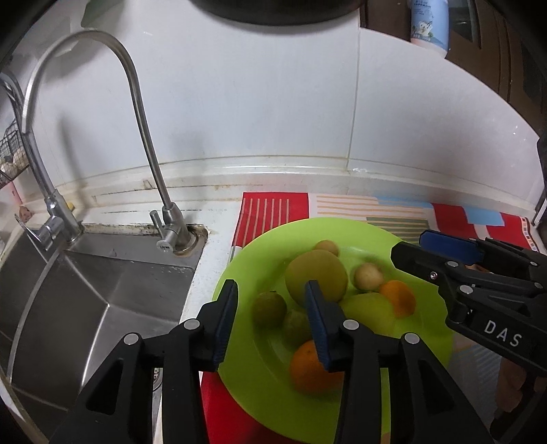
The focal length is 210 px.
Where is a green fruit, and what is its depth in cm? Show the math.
Position in the image: (320, 265)
Opposite edges: (285, 281), (346, 272)
Size in the image = √((346 - 285)² + (281 - 272)²) = 62 px
Physical size ≈ 4.7 cm
Depth = focal length × physical size / size in the image = 210 × 4.7 / 62 = 15.9 cm
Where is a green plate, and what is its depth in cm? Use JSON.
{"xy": [253, 372], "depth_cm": 12.5}
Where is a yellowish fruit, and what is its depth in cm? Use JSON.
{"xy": [371, 309], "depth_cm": 12.1}
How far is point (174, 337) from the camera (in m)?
0.069
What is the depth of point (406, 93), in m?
0.183
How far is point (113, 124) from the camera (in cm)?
23.0
